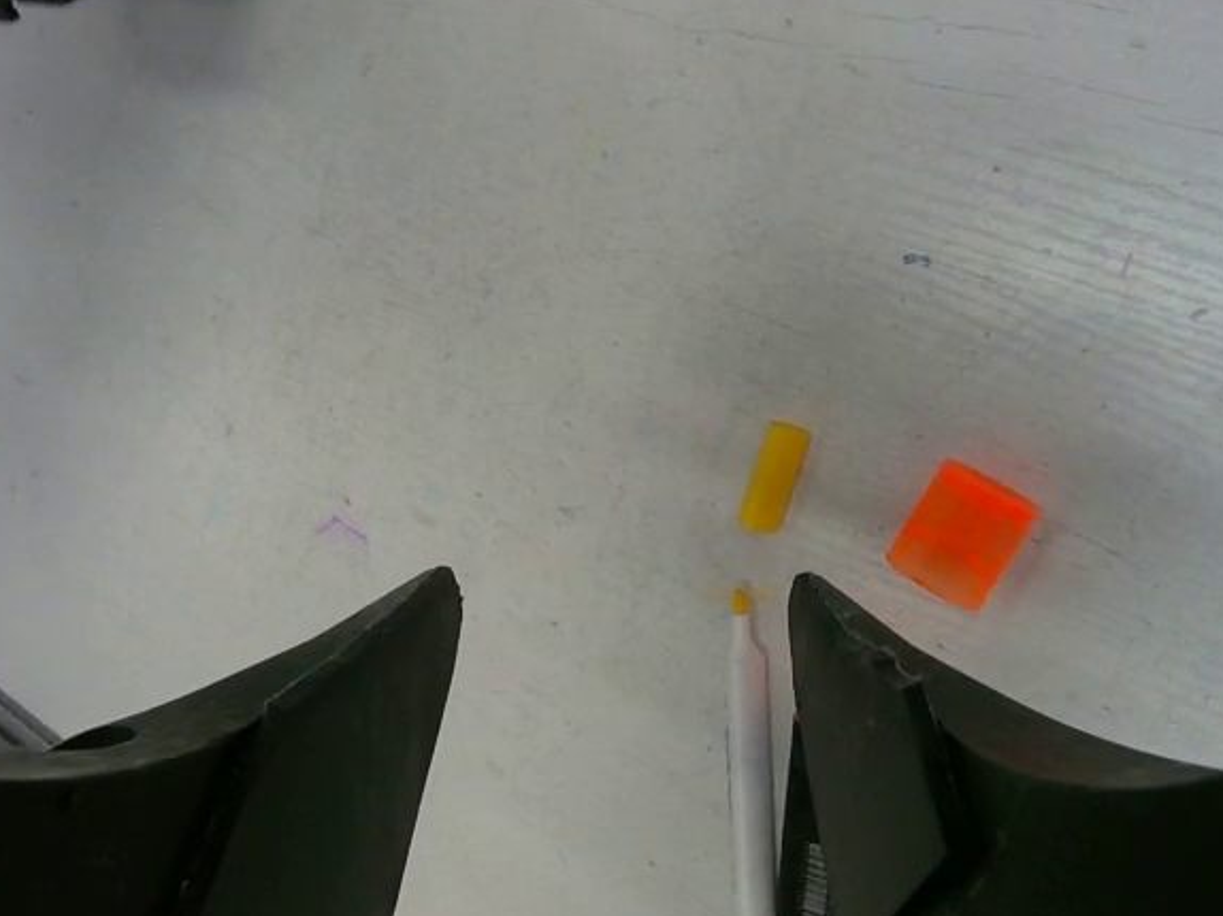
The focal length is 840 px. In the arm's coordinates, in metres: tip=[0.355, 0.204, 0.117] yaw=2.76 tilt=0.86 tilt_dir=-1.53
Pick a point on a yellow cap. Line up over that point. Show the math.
Yellow cap: pixel (780, 459)
Going straight down, the gripper lands at: (784, 518)
Error right in the picture ~ 0.000 m
Error up in the picture ~ 0.017 m
Picture right, in the arm's axes = (cos(yaw), sin(yaw)) = (cos(2.76), sin(2.76)) = (-0.928, 0.372)
Picture up, in the arm's axes = (-sin(yaw), cos(yaw)) = (-0.372, -0.928)
Move = error right * picture right + error up * picture up = 0.000 * (-0.928, 0.372) + 0.017 * (-0.372, -0.928) = (-0.006, -0.016) m
New position = tip + move = (0.355, 0.204) + (-0.006, -0.016) = (0.349, 0.188) m
Distance to move = sqrt((-0.006)**2 + (-0.016)**2) = 0.017 m
Lined up to begin with (within 0.02 m)? 0.017 < 0.02, so yes
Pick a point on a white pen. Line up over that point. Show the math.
White pen: pixel (748, 667)
Going straight down, the gripper lands at: (784, 518)
Error right in the picture ~ -0.010 m
Error up in the picture ~ -0.046 m
Picture right, in the arm's axes = (cos(yaw), sin(yaw)) = (cos(2.76), sin(2.76)) = (-0.928, 0.372)
Picture up, in the arm's axes = (-sin(yaw), cos(yaw)) = (-0.372, -0.928)
Move = error right * picture right + error up * picture up = -0.010 * (-0.928, 0.372) + (-0.046) * (-0.372, -0.928) = (0.026, 0.039) m
New position = tip + move = (0.355, 0.204) + (0.026, 0.039) = (0.381, 0.243) m
Distance to move = sqrt(0.026**2 + 0.039**2) = 0.047 m
Lined up to begin with (within 0.02 m)? 0.047 >= 0.02, so no
